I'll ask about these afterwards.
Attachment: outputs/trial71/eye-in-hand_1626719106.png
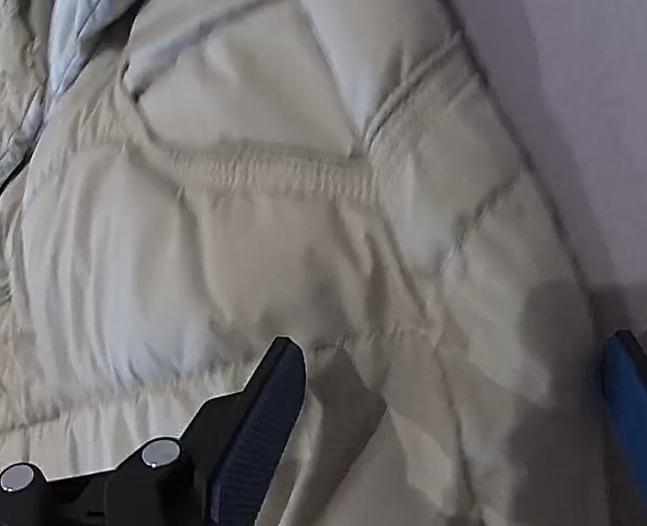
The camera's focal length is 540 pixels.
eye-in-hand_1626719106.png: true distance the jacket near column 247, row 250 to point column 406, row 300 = 5.0 cm
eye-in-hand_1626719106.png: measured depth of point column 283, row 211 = 15.7 cm
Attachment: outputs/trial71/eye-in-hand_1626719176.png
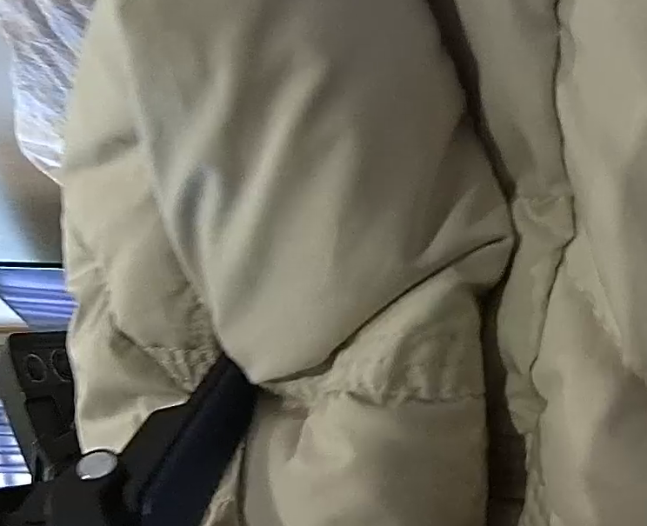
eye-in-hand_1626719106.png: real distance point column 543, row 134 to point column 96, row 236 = 18.0 cm
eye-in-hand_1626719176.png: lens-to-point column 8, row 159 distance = 91.1 cm
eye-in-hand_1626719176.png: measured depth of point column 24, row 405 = 27.7 cm
